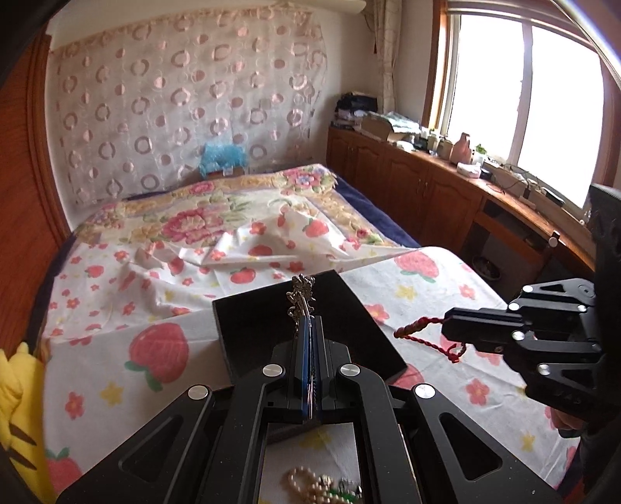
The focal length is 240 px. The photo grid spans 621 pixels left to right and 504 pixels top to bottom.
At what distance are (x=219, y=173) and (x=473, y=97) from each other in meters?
2.037

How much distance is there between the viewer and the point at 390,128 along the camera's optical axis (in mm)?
1382

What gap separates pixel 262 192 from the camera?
45.10 inches

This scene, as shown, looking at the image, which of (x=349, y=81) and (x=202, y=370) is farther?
(x=349, y=81)

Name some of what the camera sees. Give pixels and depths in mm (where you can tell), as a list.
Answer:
- open black box (268, 321): 231 mm
- silver hair comb (300, 296): 151 mm
- red bracelet (422, 330)

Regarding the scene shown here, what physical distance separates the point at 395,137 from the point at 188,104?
1.544 metres

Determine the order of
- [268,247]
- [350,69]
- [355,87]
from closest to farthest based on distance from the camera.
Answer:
[268,247] < [350,69] < [355,87]

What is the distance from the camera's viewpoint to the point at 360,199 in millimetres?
1175

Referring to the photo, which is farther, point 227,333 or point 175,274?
point 175,274

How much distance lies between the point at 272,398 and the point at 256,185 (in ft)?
4.054

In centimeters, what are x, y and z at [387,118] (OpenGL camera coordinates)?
(55.4, 104.3, -141.4)

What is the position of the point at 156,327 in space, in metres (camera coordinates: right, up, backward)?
(-0.179, -0.074, -0.229)

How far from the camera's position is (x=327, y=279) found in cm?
24.2

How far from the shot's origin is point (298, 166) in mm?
2046

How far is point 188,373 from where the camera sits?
0.647ft

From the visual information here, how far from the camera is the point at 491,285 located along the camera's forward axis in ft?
3.930

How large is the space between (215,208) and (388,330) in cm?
96.9

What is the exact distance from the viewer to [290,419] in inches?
2.59
